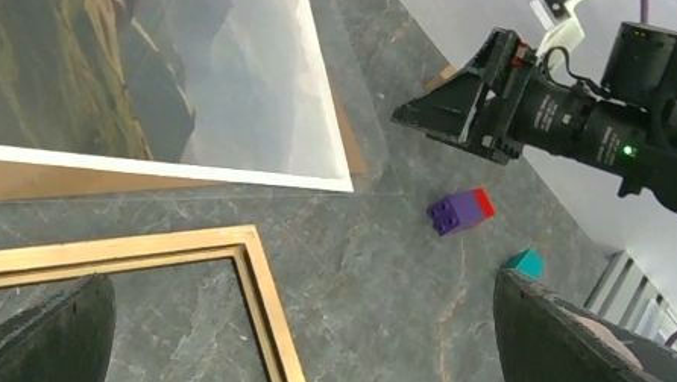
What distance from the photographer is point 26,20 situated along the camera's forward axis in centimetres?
51.1

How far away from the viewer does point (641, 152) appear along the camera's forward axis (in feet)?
1.685

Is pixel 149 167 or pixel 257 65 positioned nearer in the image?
pixel 149 167

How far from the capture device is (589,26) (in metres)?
0.749

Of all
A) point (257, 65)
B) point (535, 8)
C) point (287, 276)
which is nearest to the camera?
point (287, 276)

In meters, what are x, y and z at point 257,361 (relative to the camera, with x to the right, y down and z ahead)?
(-0.062, 0.130, 0.494)

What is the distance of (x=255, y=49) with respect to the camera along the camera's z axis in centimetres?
64.0

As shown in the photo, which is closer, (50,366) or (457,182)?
(50,366)

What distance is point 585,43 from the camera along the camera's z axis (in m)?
0.760

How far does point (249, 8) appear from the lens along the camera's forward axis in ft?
2.173

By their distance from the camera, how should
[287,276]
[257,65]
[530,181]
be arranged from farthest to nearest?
[530,181], [257,65], [287,276]

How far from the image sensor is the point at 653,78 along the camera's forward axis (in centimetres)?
50.9

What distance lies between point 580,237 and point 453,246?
0.731ft

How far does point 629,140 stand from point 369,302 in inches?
9.89

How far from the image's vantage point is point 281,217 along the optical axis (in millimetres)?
570

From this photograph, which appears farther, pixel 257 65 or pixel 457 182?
pixel 457 182

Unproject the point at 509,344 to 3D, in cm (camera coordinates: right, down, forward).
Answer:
(3.5, 3.2, 13.8)

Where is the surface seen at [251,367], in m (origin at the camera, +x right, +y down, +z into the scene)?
(-0.066, 0.133, 0.490)

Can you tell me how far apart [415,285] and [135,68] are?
0.319 metres

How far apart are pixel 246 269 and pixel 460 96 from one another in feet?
0.768

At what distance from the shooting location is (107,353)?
0.461ft

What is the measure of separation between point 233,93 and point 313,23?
6.25 inches

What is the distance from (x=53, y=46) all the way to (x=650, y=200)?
67.4 centimetres
